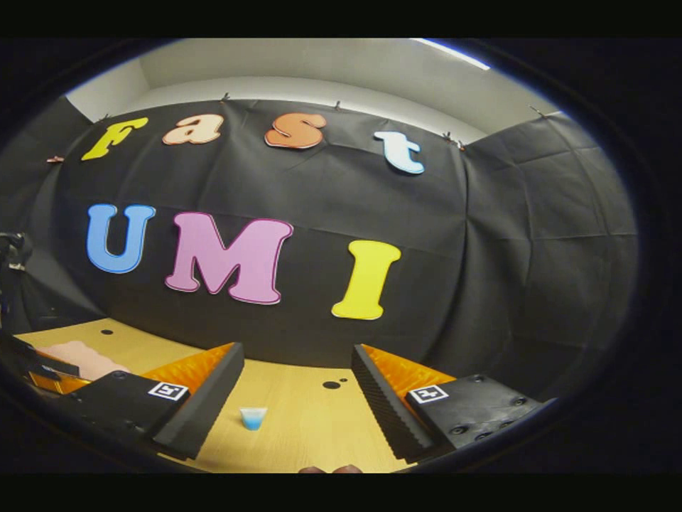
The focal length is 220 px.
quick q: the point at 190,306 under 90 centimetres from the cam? yes
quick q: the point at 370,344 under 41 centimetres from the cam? no
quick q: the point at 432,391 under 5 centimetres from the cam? no
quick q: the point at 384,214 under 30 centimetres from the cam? no
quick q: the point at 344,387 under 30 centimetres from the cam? no
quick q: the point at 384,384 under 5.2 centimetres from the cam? no
